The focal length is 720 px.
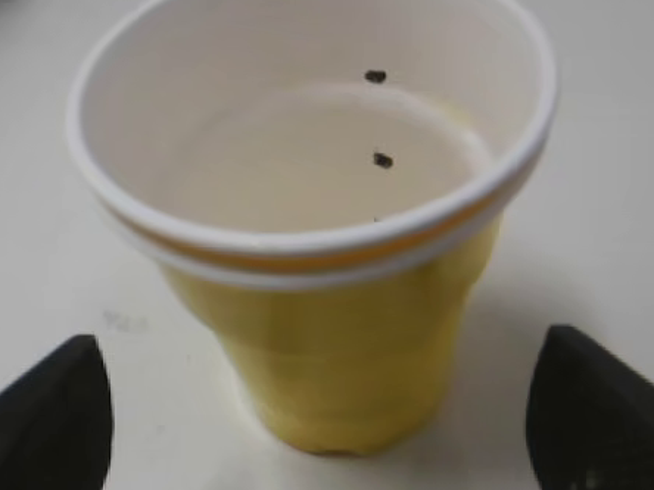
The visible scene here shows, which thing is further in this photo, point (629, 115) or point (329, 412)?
point (629, 115)

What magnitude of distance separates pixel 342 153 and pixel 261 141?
0.62 inches

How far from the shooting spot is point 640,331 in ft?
0.550

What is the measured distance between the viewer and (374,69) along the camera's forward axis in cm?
13.5

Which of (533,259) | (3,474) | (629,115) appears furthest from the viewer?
(629,115)

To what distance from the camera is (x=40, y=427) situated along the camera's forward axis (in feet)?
0.311

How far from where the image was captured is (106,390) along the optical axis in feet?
0.399

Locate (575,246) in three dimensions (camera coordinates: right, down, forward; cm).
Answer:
(6.3, 0.0, 18.5)

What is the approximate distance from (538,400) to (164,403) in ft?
0.286

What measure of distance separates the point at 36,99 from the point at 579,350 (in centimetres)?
20.1

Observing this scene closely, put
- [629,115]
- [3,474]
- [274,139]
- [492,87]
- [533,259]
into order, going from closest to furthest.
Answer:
[3,474]
[492,87]
[274,139]
[533,259]
[629,115]

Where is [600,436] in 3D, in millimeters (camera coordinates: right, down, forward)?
(36, 25, 96)

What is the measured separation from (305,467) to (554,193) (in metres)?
0.100

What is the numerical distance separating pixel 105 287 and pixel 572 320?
0.385 ft

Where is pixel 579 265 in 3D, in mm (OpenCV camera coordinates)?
(63, 5, 181)

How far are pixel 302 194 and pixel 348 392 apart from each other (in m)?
0.039

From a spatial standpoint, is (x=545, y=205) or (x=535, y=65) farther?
(x=545, y=205)

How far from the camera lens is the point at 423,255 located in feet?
0.303

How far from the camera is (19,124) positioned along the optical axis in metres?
0.235

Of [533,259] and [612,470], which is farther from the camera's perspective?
[533,259]

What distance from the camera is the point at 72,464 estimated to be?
105mm

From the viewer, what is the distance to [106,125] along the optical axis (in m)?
0.109

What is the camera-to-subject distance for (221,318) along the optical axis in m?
0.104
